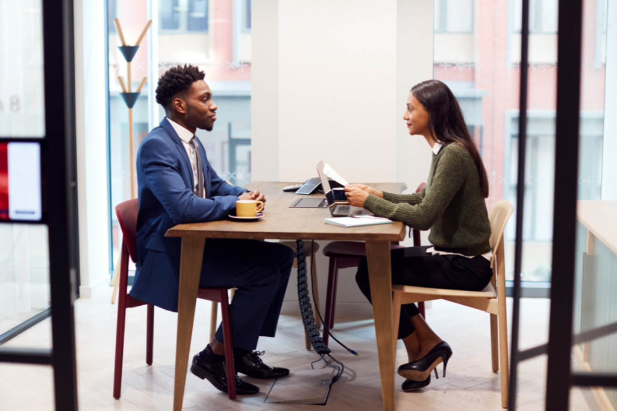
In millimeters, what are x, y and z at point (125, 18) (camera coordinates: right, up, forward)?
(-1251, 1278, 3928)

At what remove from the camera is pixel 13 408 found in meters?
2.16

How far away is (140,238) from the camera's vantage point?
86.7 inches

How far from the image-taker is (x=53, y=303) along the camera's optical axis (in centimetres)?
115

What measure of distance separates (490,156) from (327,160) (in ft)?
3.91

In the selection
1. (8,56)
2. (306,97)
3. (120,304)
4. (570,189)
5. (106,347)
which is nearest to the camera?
(570,189)

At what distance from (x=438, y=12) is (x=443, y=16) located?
42 millimetres

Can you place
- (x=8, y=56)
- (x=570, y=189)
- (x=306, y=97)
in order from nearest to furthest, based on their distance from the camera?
1. (x=570, y=189)
2. (x=8, y=56)
3. (x=306, y=97)

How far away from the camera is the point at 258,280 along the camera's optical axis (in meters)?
2.18

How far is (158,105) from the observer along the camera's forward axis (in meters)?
4.06

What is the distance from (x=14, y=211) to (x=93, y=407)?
132 cm

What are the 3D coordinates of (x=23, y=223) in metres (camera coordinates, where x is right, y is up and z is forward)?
(-0.56, -0.04, 1.12)

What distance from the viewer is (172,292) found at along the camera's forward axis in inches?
82.7

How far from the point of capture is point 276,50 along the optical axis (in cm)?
356

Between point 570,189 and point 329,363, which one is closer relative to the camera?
point 570,189

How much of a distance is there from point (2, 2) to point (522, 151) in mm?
1782

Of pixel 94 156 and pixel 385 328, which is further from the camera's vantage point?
pixel 94 156

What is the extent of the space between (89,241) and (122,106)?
0.99m

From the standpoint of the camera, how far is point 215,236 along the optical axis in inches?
73.5

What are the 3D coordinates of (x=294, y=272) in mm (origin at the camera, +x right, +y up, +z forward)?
(-86, -411, 3510)

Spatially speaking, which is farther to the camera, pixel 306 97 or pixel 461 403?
pixel 306 97

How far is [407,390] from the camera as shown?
2.35 m

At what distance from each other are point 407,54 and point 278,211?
70.5 inches
